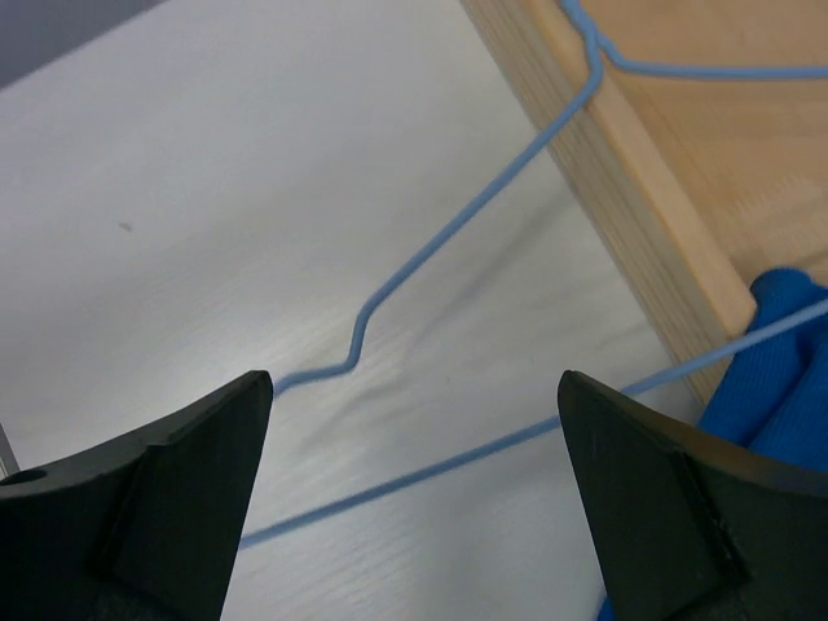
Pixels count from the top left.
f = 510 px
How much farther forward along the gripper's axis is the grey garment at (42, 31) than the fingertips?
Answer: About 0.213 meters, forward only.
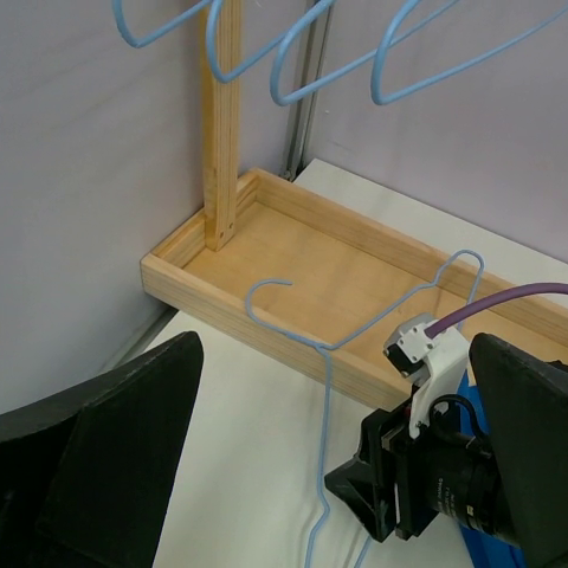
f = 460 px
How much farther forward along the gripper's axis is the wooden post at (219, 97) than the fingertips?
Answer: About 0.342 meters, forward only.
